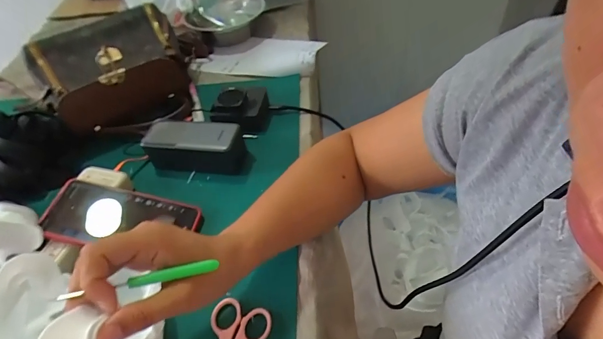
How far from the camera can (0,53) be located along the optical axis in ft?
4.294

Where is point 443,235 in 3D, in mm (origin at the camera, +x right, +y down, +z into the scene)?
(362, 169, 938)

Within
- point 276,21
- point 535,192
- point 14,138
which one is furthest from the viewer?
point 276,21

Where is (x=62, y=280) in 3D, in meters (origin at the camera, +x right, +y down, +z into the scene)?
(-0.250, 0.116, 0.384)

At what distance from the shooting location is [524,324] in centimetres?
23.6

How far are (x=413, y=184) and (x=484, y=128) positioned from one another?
15.5 centimetres

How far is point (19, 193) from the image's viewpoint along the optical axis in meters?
0.487

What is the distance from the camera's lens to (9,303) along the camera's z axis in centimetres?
34.5

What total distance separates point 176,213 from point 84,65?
0.312 meters

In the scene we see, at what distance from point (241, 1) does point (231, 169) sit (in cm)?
47.2

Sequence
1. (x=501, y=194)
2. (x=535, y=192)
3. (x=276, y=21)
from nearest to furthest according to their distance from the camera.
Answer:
(x=535, y=192)
(x=501, y=194)
(x=276, y=21)

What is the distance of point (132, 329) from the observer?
243mm

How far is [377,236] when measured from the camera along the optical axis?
910 mm

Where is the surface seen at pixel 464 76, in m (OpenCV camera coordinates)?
(0.134, -0.077, 0.301)

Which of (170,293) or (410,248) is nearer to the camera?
(170,293)

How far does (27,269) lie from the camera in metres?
0.372

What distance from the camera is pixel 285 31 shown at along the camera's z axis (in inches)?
33.56

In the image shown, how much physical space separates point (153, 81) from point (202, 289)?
37.5cm

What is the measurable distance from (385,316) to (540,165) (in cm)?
46.5

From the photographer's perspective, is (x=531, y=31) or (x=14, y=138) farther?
(x=14, y=138)

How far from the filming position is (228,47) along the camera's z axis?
0.731 meters

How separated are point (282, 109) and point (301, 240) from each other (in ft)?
0.825
